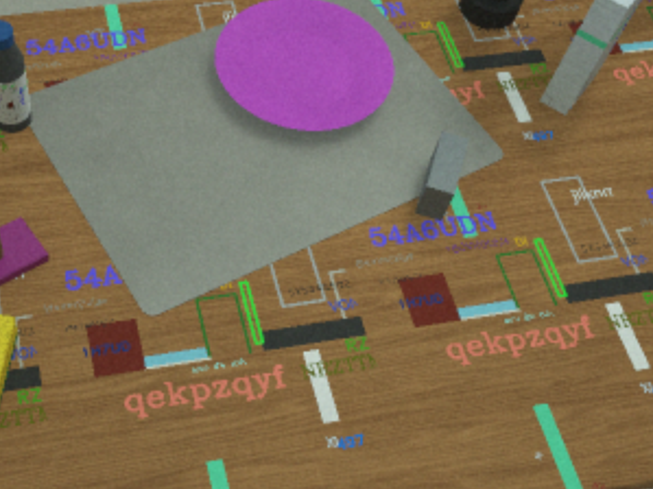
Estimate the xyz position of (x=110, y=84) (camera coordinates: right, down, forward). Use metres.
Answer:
(-0.259, -0.192, 1.132)

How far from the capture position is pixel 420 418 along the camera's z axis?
956mm

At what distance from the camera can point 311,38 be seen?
122.3cm

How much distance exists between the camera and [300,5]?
123.6cm

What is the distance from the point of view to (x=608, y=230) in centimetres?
113.4

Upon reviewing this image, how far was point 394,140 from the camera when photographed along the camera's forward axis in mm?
1155

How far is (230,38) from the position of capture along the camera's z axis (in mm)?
1185

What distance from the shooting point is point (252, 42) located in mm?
1198

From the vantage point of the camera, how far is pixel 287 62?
1.193 meters

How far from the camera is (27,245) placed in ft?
3.182
